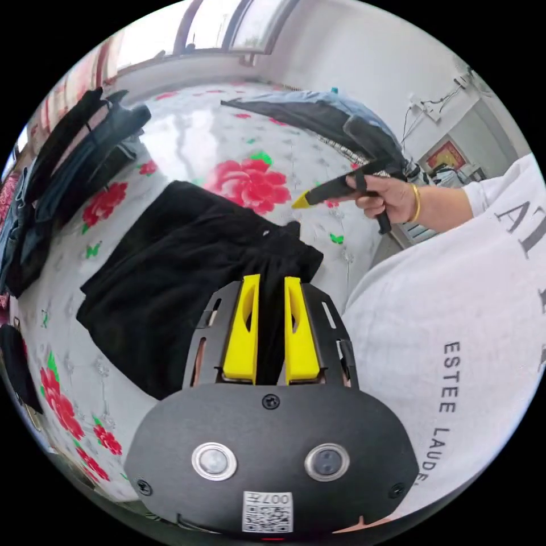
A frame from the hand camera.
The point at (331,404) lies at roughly 1.7 inches from the camera.
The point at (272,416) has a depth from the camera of 1.6 inches.
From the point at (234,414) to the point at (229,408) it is 0.1 inches.
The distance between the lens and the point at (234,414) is 1.6 inches.
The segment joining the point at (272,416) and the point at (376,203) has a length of 10.8 inches.
